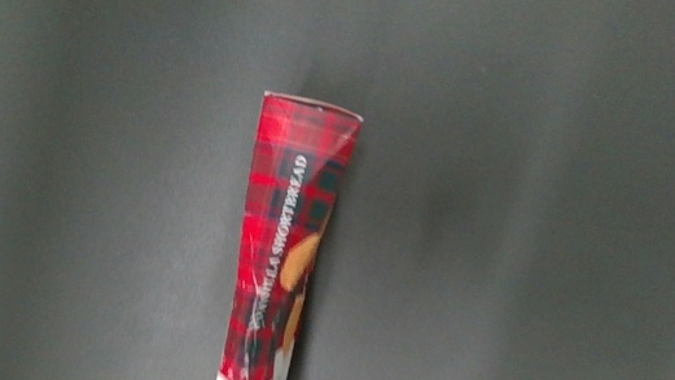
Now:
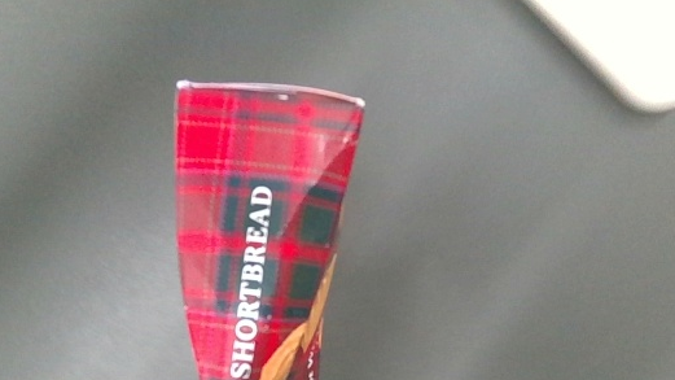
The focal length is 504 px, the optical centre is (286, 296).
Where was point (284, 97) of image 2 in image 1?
moved
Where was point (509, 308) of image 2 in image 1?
[601, 74]
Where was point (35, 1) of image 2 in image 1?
out of view
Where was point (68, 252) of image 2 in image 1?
[95, 221]
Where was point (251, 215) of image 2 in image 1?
moved
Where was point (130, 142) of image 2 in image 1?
[104, 77]
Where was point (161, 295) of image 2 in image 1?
[205, 226]
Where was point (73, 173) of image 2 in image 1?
[63, 137]
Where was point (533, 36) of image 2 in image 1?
out of view
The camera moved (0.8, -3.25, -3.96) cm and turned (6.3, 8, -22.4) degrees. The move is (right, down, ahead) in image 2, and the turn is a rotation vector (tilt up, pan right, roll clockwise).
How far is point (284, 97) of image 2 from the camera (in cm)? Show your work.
In image 1: it moved, so can't triangulate
Estimated depth ≈ 11.2 cm
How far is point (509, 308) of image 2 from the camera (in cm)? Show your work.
In image 1: (601, 74)
Lens distortion: small
Without the rotation = (601, 74) rotated by (-6.3, -8, 22.4) degrees = (548, 258)
Disparity in y = 258 − 308 = -50 px
Pixels from centre = 258 − 296 = -38 px
Depth = (focal length × move down − pixels from centre × move ahead) ÷ disparity = (504 × (-3.25) − (-38) × (-3.96)) ÷ (-50) = (-1638 − 150.48) ÷ (-50) = -1788.48 ÷ (-50) = 35.8 cm
